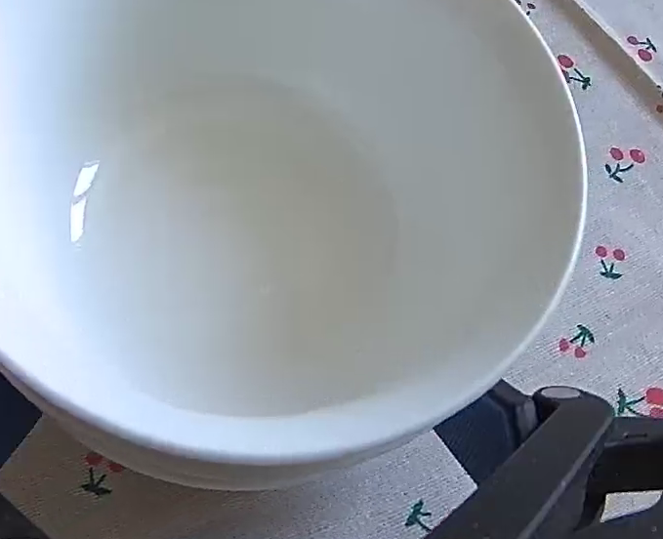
From the viewpoint of this photo, the surface at x=205, y=201 is 13.6 centimeters away.
Seen from the camera, the surface at x=350, y=96 lies at a depth of 14.1 centimeters.
The range from the camera to the surface at x=112, y=176 is 13.2 centimeters.
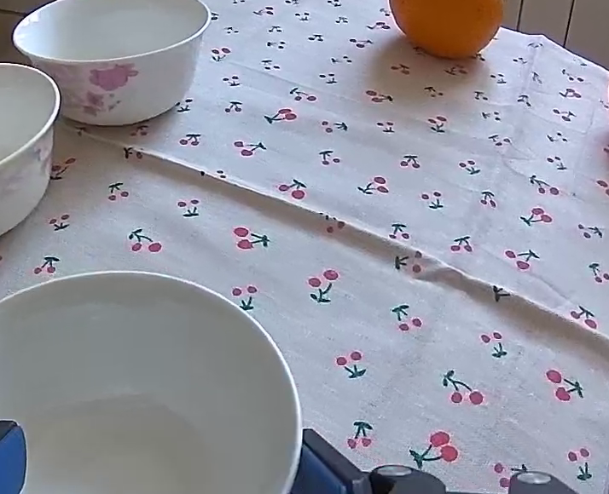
From the viewpoint of this photo, the surface at x=107, y=296 is 16.9 centimeters away.
Seen from the camera, the surface at x=164, y=208 lies at a depth of 29.8 centimeters.
The range from the camera to the surface at x=513, y=309 is 26.5 centimeters.
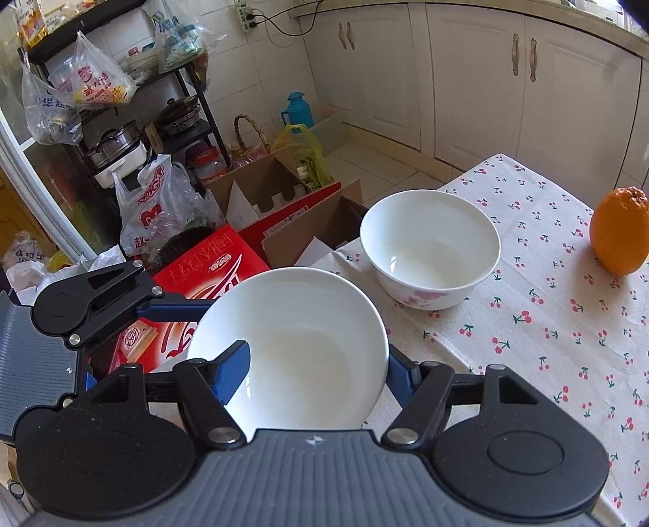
From the viewpoint of this photo, the surface at x=426, y=49 is 81.5 centimeters away.
Seen from the camera, the surface at x=192, y=215 lies at a depth of 96.8 centimeters.
The range from the camera to the surface at x=444, y=358 is 20.8 centimeters.
